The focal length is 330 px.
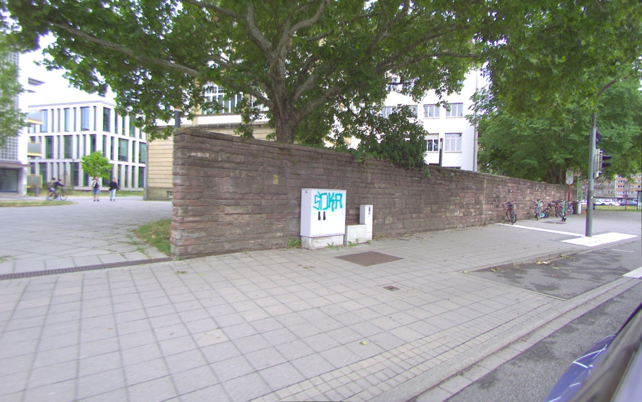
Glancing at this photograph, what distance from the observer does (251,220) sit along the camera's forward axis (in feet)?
23.1

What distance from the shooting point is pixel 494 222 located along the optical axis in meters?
15.7

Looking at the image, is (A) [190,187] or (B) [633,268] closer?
(A) [190,187]

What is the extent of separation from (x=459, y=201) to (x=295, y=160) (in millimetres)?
8334

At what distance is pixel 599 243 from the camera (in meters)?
11.0

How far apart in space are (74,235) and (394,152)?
8658mm

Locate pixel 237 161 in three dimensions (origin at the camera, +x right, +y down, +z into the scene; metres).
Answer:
(-1.62, -0.70, 6.77)

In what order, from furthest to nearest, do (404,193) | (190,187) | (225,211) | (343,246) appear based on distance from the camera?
(404,193) > (343,246) > (225,211) > (190,187)

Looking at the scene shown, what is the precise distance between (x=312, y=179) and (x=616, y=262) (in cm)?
733

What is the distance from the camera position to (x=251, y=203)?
704 cm

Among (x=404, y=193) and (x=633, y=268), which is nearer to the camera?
(x=633, y=268)

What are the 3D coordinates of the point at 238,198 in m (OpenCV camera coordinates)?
(-1.61, 0.02, 6.85)

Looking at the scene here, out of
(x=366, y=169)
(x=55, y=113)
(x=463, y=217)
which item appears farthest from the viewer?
(x=55, y=113)

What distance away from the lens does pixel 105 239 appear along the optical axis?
7.65 metres

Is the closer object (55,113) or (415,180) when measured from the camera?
(415,180)

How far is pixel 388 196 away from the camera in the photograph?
10.1 meters

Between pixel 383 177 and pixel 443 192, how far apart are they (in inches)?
145

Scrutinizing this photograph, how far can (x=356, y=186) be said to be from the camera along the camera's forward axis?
9.20m

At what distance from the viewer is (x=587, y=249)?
9.87m

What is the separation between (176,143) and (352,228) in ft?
14.8

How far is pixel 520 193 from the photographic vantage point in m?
18.4

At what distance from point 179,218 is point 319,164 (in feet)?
11.8

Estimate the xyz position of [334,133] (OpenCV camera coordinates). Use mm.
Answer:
(933, -3166, 17237)
